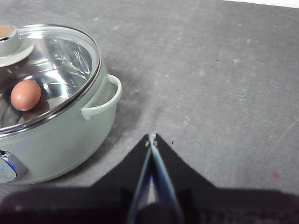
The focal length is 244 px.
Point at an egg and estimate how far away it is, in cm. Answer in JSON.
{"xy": [26, 95], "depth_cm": 38.8}
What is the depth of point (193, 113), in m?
0.45
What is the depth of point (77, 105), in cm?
30.7
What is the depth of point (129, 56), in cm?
57.6
